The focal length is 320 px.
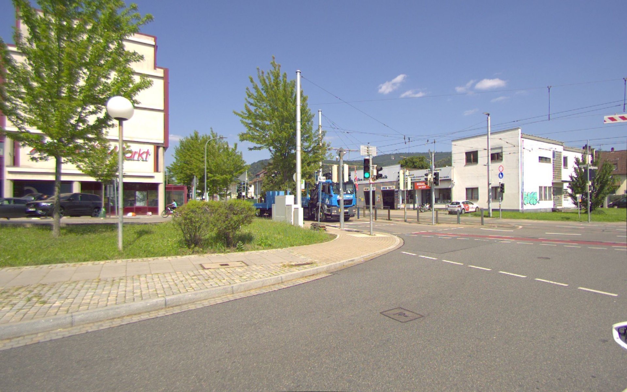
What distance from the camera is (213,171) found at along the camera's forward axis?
3860 cm

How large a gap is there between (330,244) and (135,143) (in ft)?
104

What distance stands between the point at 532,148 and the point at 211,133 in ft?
127

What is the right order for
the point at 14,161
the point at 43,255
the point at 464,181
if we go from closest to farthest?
the point at 43,255, the point at 14,161, the point at 464,181

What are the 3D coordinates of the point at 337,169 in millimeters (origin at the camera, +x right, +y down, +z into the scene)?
(1147, -1497, 17126)

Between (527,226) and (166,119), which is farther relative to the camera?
(166,119)

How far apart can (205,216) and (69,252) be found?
9.44ft

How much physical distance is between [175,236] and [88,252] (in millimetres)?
2232

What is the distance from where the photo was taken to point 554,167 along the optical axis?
39582 mm

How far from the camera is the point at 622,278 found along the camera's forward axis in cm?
625

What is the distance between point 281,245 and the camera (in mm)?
9074

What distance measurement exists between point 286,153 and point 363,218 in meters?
7.35

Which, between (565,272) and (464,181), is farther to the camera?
(464,181)

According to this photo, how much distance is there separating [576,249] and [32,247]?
14689mm

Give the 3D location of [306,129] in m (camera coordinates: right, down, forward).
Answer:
(-0.70, -4.97, 24.20)

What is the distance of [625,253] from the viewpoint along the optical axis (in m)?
9.34

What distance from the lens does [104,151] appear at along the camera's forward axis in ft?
69.8

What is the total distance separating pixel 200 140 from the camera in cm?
4859

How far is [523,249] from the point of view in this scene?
1005 centimetres

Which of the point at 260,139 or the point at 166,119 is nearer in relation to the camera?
the point at 260,139

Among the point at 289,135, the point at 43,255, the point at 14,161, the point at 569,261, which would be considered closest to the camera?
the point at 43,255

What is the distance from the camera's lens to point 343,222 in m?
19.5

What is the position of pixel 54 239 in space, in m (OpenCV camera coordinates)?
(-6.53, 0.98, 8.04)
